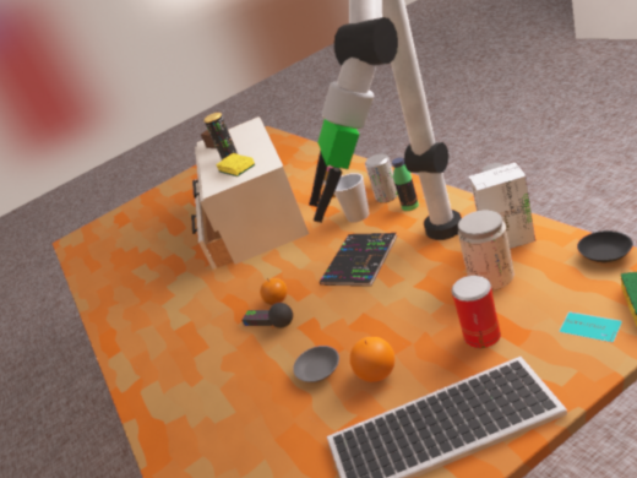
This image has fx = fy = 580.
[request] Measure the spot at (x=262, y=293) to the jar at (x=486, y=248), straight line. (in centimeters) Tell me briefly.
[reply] My estimate is 51.7 cm.
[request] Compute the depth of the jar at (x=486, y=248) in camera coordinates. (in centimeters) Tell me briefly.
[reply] Close to 112.3 cm.
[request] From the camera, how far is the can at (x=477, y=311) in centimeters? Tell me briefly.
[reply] It's 101.4 cm away.
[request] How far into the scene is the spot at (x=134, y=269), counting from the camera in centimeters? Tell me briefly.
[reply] About 177.7 cm.
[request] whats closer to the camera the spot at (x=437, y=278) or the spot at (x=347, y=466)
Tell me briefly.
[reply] The spot at (x=347, y=466) is closest.
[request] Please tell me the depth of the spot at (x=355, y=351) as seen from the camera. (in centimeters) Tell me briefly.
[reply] I'd say 105.5 cm.
